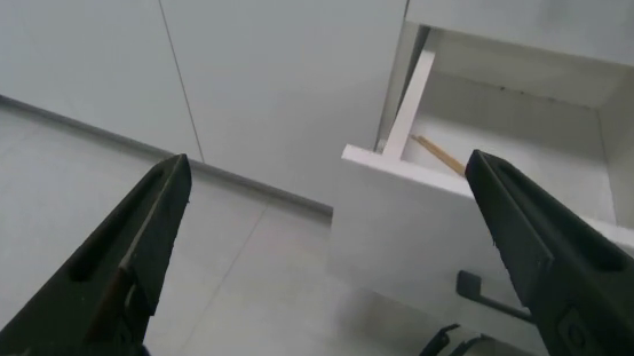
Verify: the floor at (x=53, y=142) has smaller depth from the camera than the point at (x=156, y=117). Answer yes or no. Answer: No.
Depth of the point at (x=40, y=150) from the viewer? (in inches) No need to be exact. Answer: 39in.
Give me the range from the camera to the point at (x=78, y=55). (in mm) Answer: 750mm.
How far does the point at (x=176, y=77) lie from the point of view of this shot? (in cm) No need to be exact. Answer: 70cm.
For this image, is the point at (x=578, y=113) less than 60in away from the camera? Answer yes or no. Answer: Yes.
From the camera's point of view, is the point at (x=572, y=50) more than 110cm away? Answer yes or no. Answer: No.
